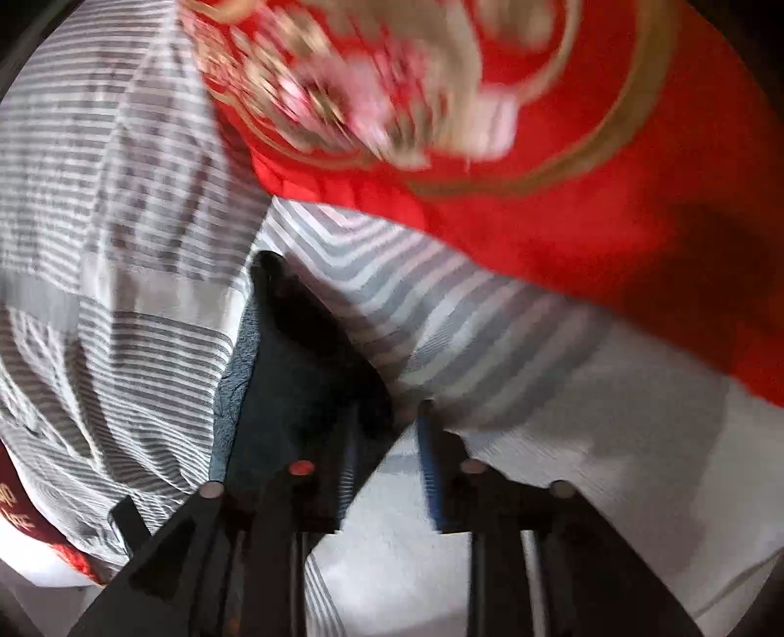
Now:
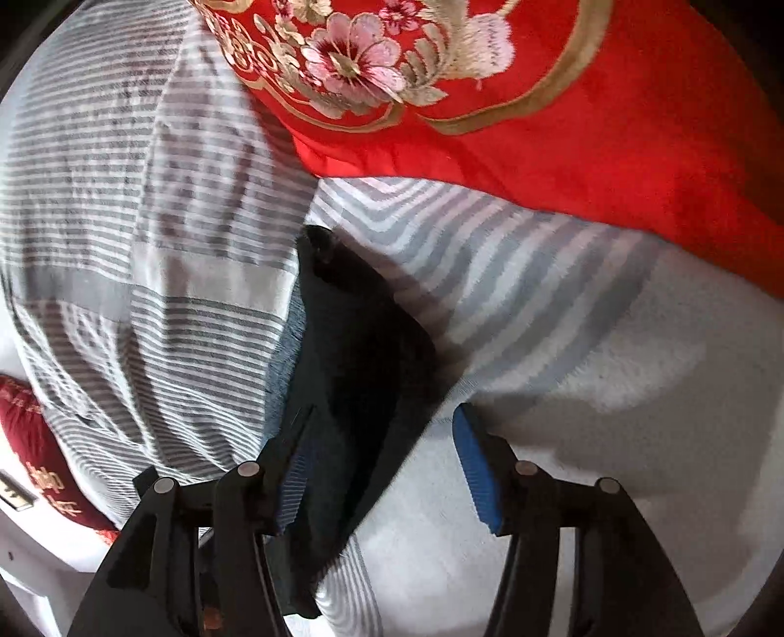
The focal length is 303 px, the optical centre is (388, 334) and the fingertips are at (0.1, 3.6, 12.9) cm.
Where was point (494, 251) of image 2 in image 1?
[452, 310]
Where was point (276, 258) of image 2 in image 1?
[225, 276]
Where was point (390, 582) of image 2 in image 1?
[353, 601]
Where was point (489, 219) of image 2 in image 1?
[449, 276]
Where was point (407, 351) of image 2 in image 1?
[363, 388]
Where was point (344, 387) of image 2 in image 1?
[299, 416]
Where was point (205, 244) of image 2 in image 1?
[155, 258]
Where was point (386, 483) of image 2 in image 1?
[344, 512]
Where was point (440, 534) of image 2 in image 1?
[397, 557]
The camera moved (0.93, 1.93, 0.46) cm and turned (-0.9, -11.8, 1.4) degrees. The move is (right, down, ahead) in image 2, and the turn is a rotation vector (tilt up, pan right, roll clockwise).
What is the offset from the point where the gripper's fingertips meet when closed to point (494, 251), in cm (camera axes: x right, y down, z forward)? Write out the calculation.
Same point in image 1: (452, 310)
Lens distortion: too large to triangulate
Estimated depth ≈ 11.4 cm
Right of the camera ≈ 4.3 cm
Down from the camera ≈ -3.4 cm
Offset = (right, down, depth) − fingertips = (4.3, -3.4, 11.4) − (0.1, 3.6, 12.9) = (4.2, -7.0, -1.5) cm
Between the fingers? no
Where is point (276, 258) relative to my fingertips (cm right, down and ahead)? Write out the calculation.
Same point in image 1: (225, 276)
Lens distortion: too large to triangulate
Estimated depth ≈ 29.9 cm
Right of the camera ≈ -11.9 cm
Down from the camera ≈ -8.1 cm
Offset = (right, down, depth) − fingertips = (-11.9, -8.1, 29.9) − (0.1, 3.6, 12.9) = (-12.0, -11.7, 17.0) cm
Between the fingers? no
